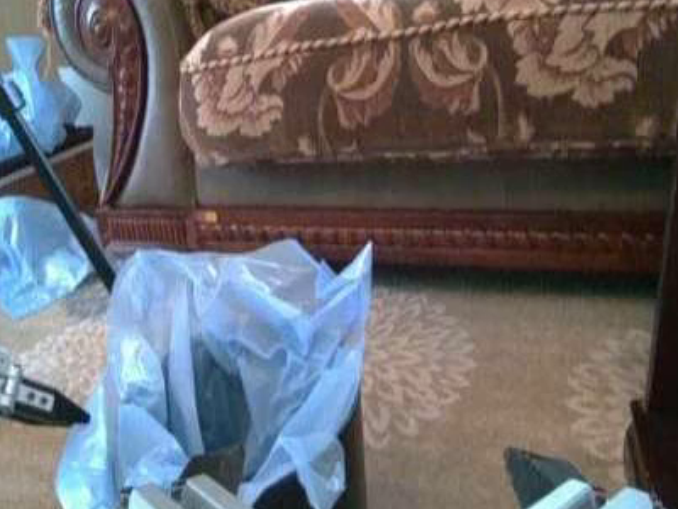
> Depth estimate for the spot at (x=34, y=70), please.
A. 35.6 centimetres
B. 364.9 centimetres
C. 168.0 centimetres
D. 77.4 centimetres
C
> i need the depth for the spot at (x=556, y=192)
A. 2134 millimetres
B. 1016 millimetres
B
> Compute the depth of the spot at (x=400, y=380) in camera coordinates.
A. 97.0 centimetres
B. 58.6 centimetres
A
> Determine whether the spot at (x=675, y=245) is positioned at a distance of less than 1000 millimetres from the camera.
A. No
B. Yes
B
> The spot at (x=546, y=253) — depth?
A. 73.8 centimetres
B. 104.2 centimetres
B
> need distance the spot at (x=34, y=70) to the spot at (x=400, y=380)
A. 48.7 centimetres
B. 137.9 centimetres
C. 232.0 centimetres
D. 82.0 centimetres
B
